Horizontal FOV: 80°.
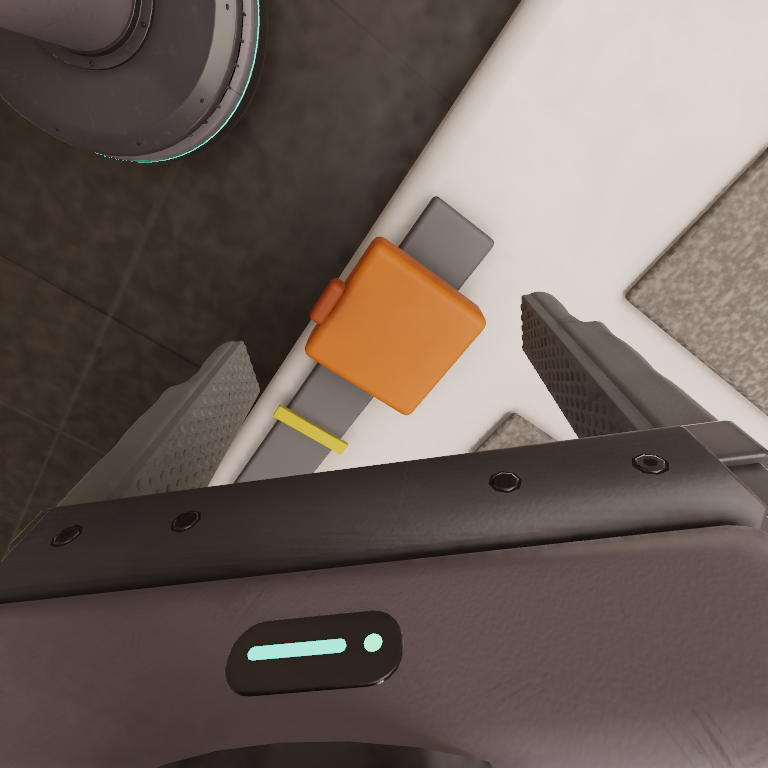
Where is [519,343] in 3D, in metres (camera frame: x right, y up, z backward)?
(0.090, 0.027, -0.303)

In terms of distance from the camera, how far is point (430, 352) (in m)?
0.255

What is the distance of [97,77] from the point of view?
2.084 feet

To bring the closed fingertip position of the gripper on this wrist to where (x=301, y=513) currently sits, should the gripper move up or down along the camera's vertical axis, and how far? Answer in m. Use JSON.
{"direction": "down", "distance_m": 0.035}

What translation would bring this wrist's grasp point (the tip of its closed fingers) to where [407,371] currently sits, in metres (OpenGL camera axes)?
(0.014, -0.008, -0.076)

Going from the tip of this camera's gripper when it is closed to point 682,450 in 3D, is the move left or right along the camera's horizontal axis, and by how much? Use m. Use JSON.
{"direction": "right", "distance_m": 0.044}

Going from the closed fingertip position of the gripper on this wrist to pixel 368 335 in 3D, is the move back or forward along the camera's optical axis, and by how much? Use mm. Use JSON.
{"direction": "forward", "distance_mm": 66}

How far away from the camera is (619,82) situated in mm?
236

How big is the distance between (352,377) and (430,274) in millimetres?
72

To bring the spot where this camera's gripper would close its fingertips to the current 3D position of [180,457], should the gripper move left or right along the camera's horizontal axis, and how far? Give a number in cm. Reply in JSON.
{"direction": "left", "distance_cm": 5.6}

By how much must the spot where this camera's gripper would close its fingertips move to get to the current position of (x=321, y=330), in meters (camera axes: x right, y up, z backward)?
(-0.034, 0.014, -0.066)

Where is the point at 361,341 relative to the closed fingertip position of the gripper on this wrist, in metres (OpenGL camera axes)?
(-0.012, 0.008, -0.068)

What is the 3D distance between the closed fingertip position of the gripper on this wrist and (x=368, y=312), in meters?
0.065

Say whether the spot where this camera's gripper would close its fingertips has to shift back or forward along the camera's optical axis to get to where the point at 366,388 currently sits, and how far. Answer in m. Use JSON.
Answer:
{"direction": "forward", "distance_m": 0.082}

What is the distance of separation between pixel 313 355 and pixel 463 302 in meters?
0.088

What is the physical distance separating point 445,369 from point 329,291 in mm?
80

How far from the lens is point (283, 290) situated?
3.432 feet

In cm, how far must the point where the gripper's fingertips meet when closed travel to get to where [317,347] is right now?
7.9

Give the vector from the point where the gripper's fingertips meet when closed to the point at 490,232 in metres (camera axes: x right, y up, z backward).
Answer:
(0.064, 0.074, -0.086)

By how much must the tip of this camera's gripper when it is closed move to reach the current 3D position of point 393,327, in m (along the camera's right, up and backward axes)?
(0.006, 0.015, -0.064)
